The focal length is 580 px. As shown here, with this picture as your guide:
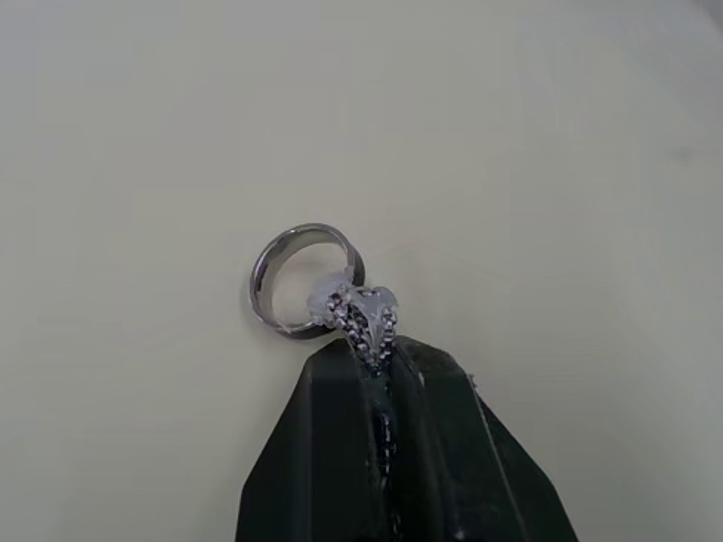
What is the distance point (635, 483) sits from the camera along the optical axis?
0.095 metres

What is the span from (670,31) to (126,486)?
0.653ft

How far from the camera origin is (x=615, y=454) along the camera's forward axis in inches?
3.88

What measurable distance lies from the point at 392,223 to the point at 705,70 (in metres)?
0.113

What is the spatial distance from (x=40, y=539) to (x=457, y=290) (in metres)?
0.086

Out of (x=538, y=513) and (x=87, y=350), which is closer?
(x=538, y=513)

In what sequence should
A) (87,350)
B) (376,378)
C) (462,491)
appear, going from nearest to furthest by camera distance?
(462,491)
(376,378)
(87,350)

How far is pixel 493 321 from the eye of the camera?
115 mm

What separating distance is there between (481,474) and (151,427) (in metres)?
0.061

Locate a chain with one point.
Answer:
(367, 322)

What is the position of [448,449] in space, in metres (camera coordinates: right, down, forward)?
(0.010, 0.020, 0.064)

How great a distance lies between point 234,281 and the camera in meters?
0.119

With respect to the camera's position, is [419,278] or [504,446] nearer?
[504,446]

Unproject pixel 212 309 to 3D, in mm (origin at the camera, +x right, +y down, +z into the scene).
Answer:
(-30, 8, 114)

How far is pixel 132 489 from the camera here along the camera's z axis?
0.092m

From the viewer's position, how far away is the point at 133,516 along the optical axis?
0.089 meters

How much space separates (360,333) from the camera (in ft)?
0.301

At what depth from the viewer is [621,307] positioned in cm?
12.0
